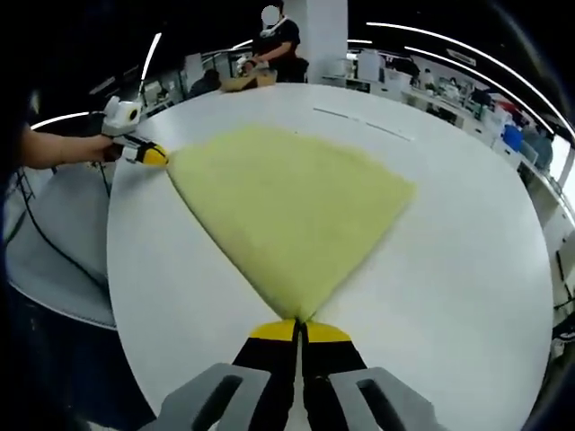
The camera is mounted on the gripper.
Input: I want the one farther from the camera, pixel [358, 276] or pixel [194, 161]. Use a full sentence.
Output: In terms of distance to the camera, between pixel [358, 276] and pixel [194, 161] the larger belongs to pixel [194, 161].
Input: Do you think pixel [202, 153] or pixel [447, 310] is closer to the camera? Use a full sentence.
Output: In the depth comparison of pixel [202, 153] and pixel [447, 310], the closer one is pixel [447, 310].
Input: Now determine: pixel [161, 259] or pixel [312, 309], which is farther from the camera? Use a full sentence.
Output: Between pixel [161, 259] and pixel [312, 309], the more distant from the lens is pixel [161, 259].
Input: What's the depth to pixel [243, 298]? In mm, please. Tell me briefly.
Output: Pixel [243, 298] lies at roughly 132 millimetres from the camera.
